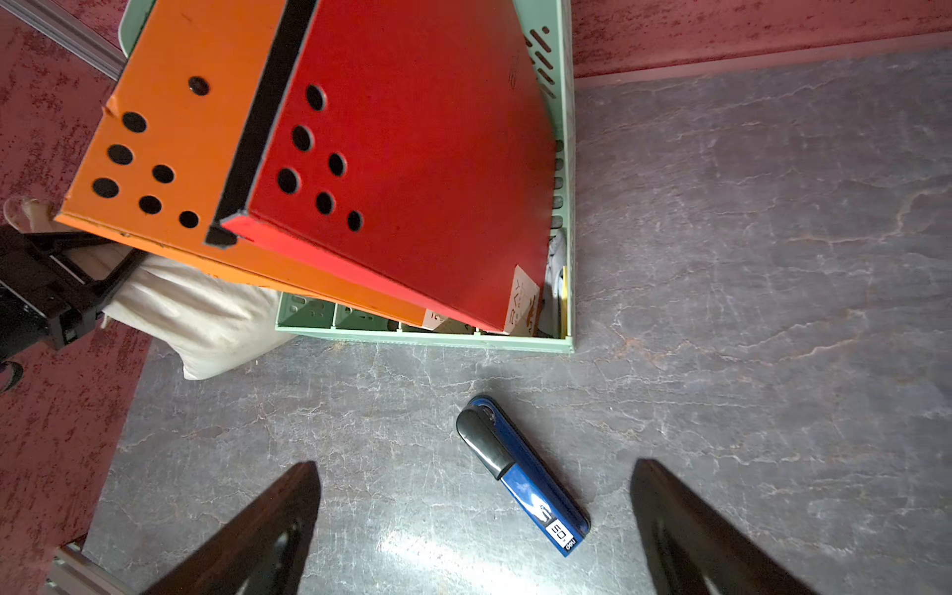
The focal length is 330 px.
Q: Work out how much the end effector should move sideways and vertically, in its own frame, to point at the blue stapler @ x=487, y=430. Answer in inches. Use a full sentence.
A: To line the gripper up with the blue stapler @ x=487, y=430 in its own frame, it should move 0.6 in to the right and 6.3 in down.
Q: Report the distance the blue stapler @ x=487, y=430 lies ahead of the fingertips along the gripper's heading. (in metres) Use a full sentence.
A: Along the tool axis, the blue stapler @ x=487, y=430 sits beyond the tool tip by 0.162 m.
